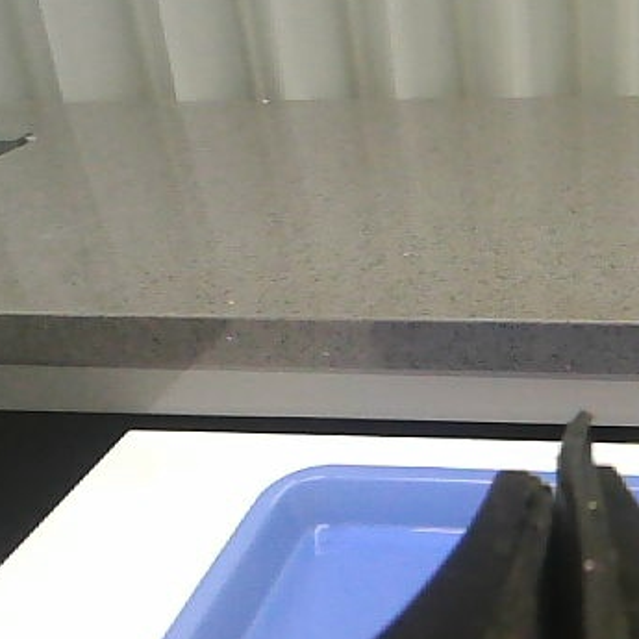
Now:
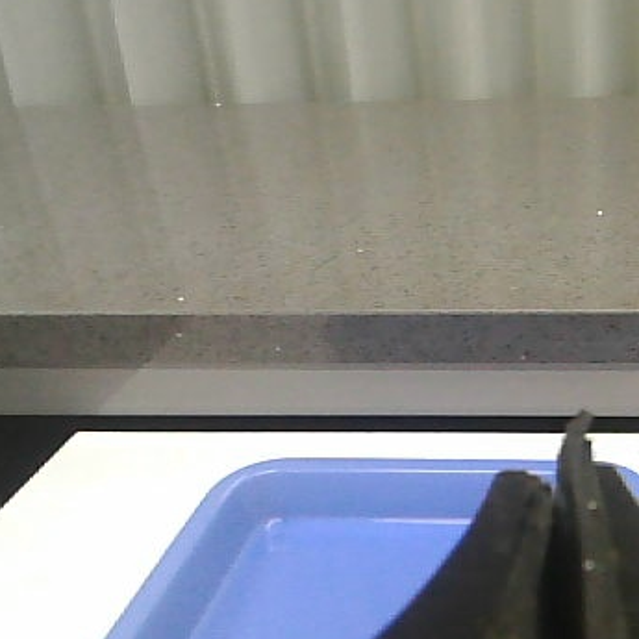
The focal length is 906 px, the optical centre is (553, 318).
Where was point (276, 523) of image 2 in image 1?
[323, 529]
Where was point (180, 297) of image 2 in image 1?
[230, 300]
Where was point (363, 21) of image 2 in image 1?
[409, 18]
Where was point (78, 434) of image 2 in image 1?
[131, 433]
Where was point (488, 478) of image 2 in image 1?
hidden
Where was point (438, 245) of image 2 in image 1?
[484, 250]
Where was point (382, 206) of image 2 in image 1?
[428, 208]
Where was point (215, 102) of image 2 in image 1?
[262, 98]
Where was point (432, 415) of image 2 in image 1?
[477, 422]
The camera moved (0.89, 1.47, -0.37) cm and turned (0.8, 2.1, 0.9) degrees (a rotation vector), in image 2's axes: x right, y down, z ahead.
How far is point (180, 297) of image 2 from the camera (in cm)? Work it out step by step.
In image 1: (230, 300)
Lens distortion: small
Without the rotation = (230, 300) rotated by (-0.8, -2.1, -0.9) degrees = (192, 318)
Parallax in y = 318 - 297 = 21 px
Pixels from centre = 318 - 318 = 0 px
Depth = (focal length * move down - pixels from centre * move ahead) / parallax = (906 * 1.47 - 0 * (-0.37)) / 21 = (1331.82 - 0) / 21 = 1331.82 / 21 = 63.4 cm
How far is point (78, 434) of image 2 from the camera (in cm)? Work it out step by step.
In image 1: (131, 433)
Lens distortion: small
Without the rotation = (131, 433) rotated by (-0.8, -2.1, -0.9) degrees = (91, 455)
Parallax in y = 455 - 434 = 21 px
Pixels from centre = 455 - 318 = 137 px
Depth = (focal length * move down - pixels from centre * move ahead) / parallax = (906 * 1.47 - 137 * (-0.37)) / 21 = (1331.82 - (-50.69)) / 21 = 1382.51 / 21 = 65.8 cm
